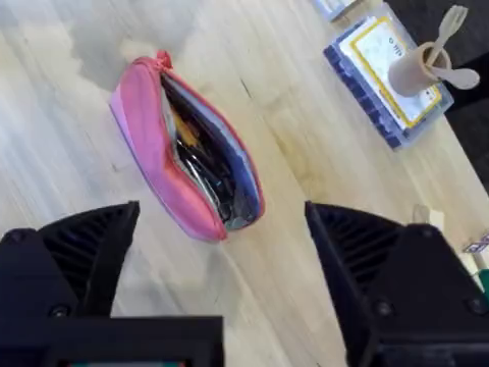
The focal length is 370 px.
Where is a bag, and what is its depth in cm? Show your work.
Location: (192, 157)
Opposite edges: (130, 66), (239, 228)
Size in the image = √((239 - 130)² + (228 - 66)²) = 195 px
True size ≈ 22.5 cm
Distance from the camera = focal length · true size / size in the image = 370 · 22.5 / 195 = 42.7 cm
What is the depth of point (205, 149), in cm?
44.9
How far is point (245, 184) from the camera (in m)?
0.423
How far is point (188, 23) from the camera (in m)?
0.508
